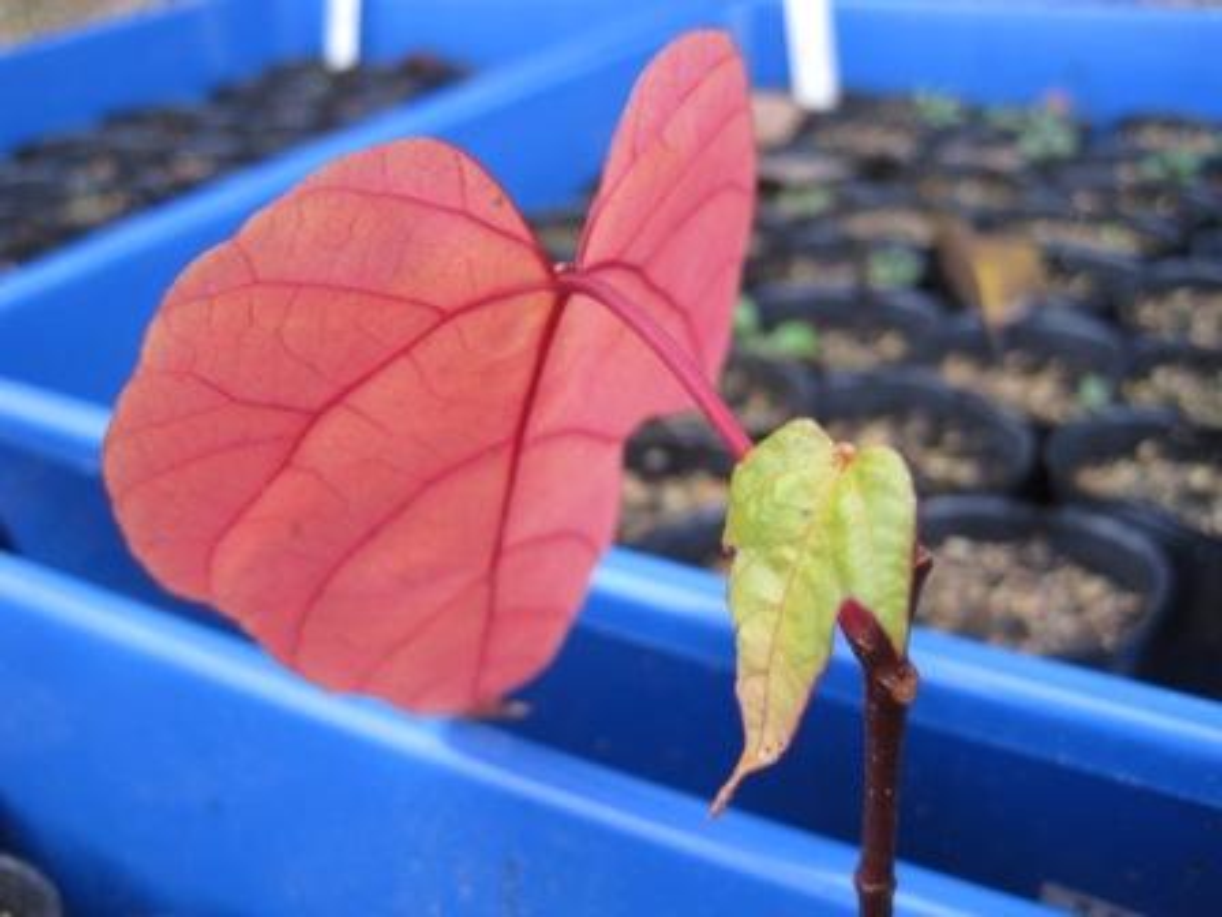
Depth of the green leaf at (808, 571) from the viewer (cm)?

24.9 cm

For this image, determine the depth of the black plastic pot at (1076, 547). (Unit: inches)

19.8 in

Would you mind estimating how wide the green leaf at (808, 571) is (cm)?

2.2 cm

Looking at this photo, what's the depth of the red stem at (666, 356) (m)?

0.269 m

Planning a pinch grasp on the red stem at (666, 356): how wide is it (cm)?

0.3 cm

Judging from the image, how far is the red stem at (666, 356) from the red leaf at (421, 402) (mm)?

42 mm

